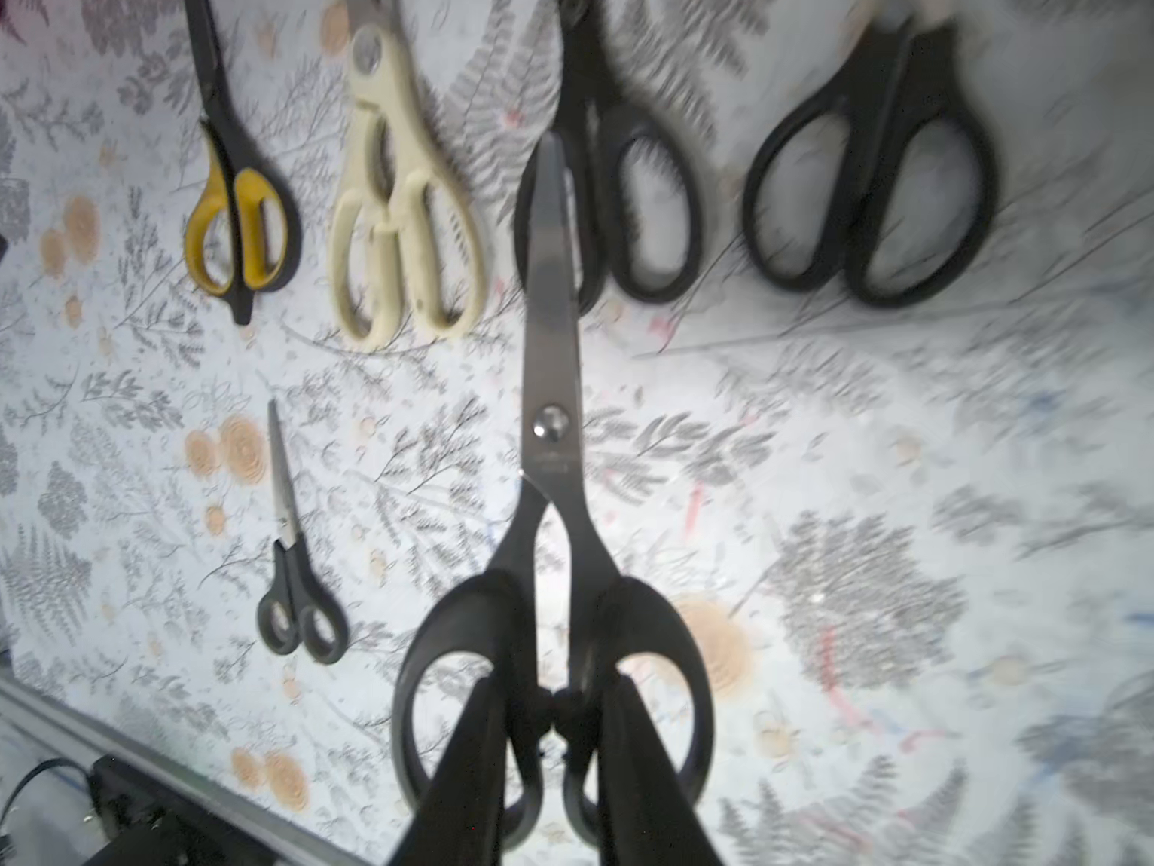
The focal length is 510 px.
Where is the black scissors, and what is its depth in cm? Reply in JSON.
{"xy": [893, 88], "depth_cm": 14.6}
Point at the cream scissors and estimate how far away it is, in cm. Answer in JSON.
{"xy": [381, 79], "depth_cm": 20.8}
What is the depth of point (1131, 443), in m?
0.142
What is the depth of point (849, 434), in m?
0.170
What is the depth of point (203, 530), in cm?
32.3
